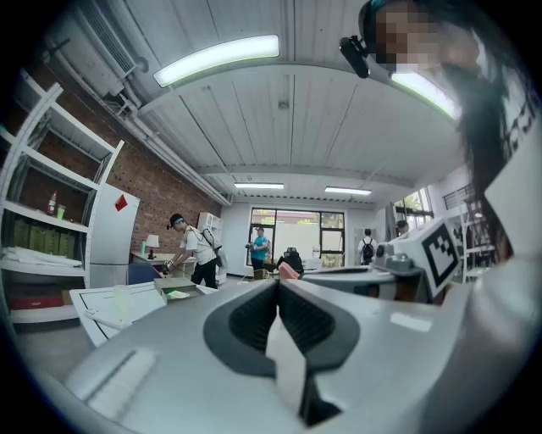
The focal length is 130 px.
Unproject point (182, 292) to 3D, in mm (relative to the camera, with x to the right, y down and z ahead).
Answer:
(-552, 464, 609)

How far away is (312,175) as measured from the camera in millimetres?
2718

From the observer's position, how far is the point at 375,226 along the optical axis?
4400mm

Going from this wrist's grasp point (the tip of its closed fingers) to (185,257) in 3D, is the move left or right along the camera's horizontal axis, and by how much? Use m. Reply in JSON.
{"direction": "left", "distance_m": 1.324}

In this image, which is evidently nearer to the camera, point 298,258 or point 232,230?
point 298,258

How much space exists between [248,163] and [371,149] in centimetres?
259.8

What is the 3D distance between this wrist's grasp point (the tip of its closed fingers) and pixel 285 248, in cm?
468.5

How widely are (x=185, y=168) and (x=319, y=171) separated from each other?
9.517 feet

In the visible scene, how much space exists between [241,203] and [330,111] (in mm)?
4068

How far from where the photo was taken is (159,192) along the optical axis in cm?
205.0

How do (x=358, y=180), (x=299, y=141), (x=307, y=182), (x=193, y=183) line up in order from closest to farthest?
(x=299, y=141), (x=358, y=180), (x=193, y=183), (x=307, y=182)

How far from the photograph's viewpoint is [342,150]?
212.0cm

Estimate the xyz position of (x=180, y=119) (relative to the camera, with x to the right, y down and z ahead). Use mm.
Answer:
(-1523, -1598, 1514)

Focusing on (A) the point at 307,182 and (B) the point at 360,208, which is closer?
(A) the point at 307,182

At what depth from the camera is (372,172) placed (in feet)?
8.163

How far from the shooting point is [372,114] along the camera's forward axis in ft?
4.110

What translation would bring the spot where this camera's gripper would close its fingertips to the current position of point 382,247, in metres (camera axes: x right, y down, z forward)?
(0.147, -0.008, 0.038)

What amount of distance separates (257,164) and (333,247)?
4001 millimetres

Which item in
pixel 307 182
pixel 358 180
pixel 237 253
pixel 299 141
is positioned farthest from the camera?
pixel 237 253

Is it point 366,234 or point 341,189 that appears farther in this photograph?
point 366,234

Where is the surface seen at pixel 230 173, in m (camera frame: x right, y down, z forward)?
(-1.007, -1.012, 2.827)

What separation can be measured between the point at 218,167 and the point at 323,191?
323.0 centimetres

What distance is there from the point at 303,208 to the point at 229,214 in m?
2.825

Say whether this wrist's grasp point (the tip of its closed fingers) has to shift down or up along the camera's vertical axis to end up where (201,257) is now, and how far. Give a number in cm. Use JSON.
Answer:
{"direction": "down", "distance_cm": 58.0}

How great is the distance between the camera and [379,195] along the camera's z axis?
3.764 meters

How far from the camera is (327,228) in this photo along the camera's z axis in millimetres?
4692

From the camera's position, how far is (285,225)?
4787 millimetres
